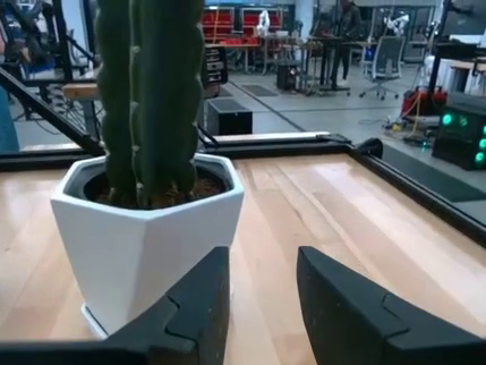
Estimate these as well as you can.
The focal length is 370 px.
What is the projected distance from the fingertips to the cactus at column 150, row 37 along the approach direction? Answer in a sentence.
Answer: The gripper's remaining advance to be level with the cactus at column 150, row 37 is 0.131 meters.
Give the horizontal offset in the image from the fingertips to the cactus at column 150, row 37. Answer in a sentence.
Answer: To line the gripper up with the cactus at column 150, row 37, it needs to move 0.058 meters to the left.
